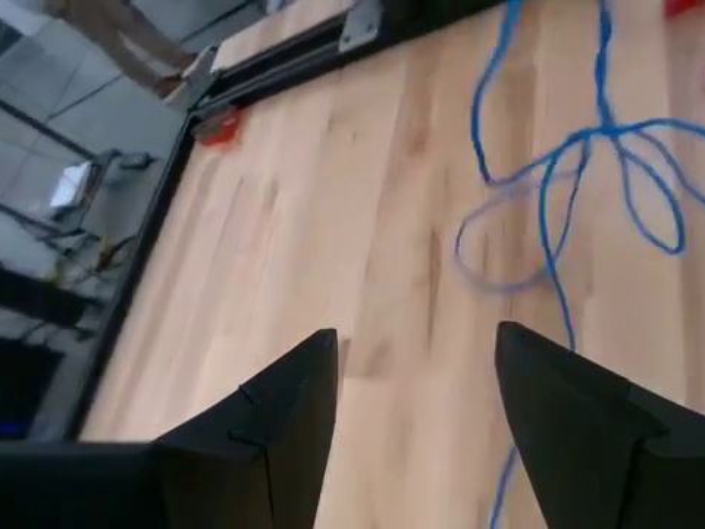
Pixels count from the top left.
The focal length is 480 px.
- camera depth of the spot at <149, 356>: 0.535 m
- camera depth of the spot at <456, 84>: 0.428 m
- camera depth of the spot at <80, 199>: 2.654 m
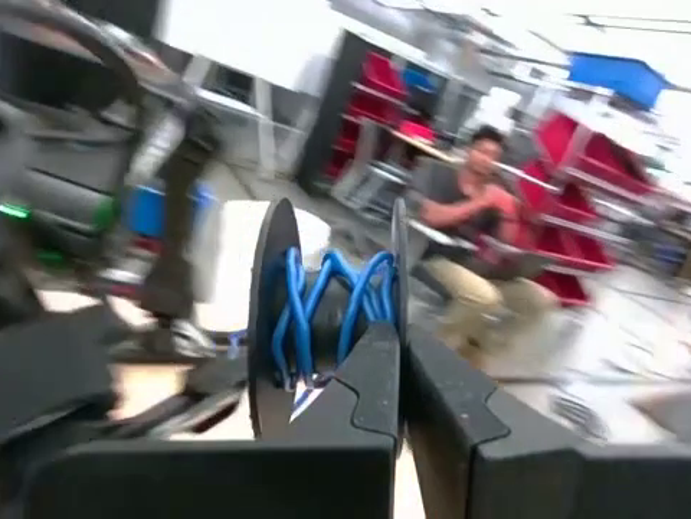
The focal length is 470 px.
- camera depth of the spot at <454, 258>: 2.369 m
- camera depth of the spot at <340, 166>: 4.763 m
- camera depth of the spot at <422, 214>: 2.351 m
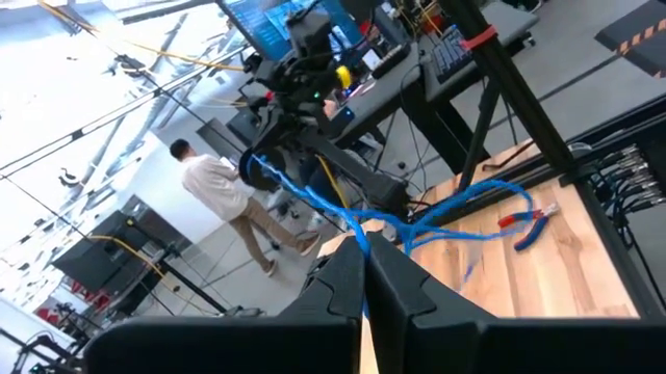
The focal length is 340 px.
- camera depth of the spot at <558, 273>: 0.505 m
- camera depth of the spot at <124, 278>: 2.598 m
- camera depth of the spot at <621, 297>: 0.422 m
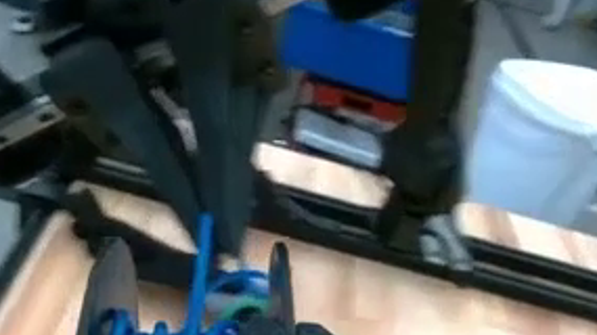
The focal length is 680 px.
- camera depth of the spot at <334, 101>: 2.294 m
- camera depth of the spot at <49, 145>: 0.264 m
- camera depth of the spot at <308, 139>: 2.284 m
